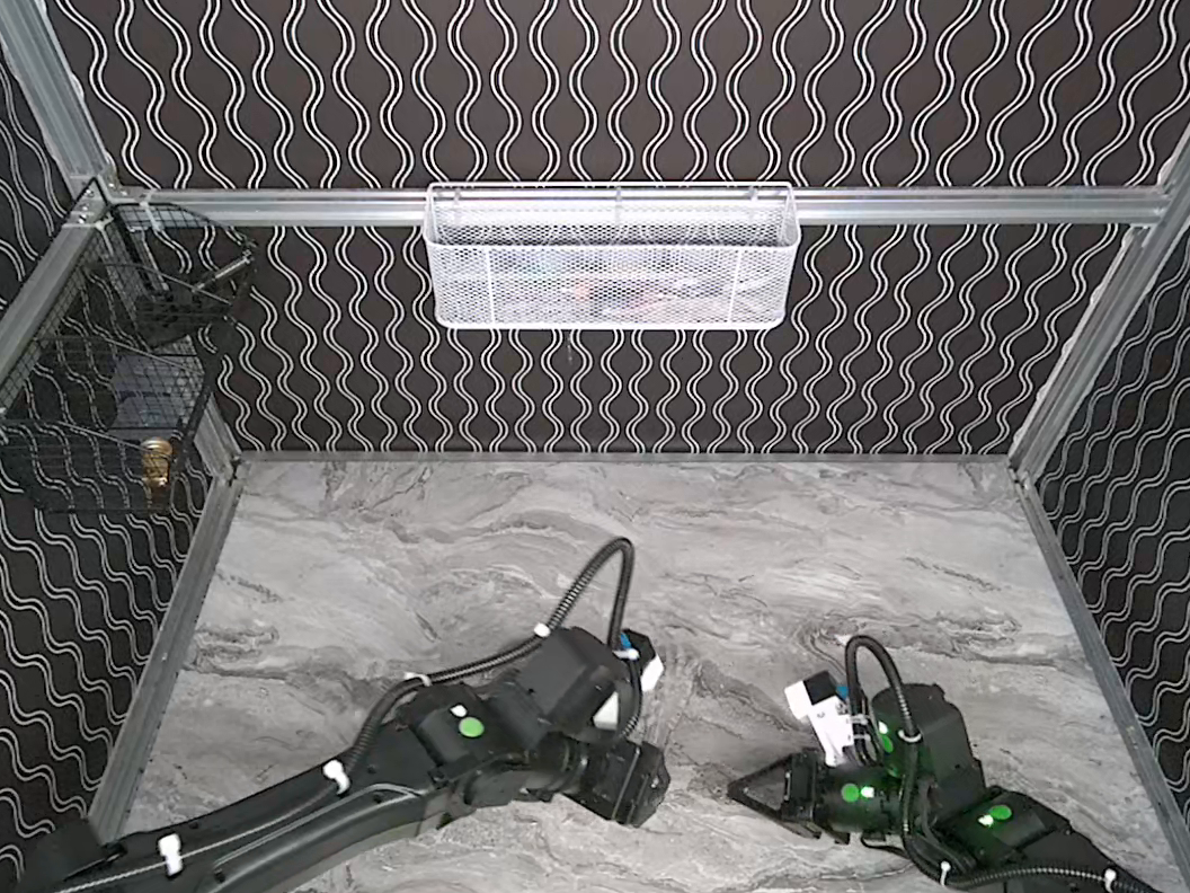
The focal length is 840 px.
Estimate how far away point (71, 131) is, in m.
0.863
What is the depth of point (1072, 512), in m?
1.145
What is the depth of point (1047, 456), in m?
1.220
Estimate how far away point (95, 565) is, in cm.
95.9
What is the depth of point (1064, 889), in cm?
55.8
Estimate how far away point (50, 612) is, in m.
0.857
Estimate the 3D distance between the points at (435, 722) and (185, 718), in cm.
56.0
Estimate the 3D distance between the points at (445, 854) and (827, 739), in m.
0.409
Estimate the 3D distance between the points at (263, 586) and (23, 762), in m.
0.333
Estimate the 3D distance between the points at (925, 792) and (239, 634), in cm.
79.1
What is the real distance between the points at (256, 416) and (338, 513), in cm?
19.9
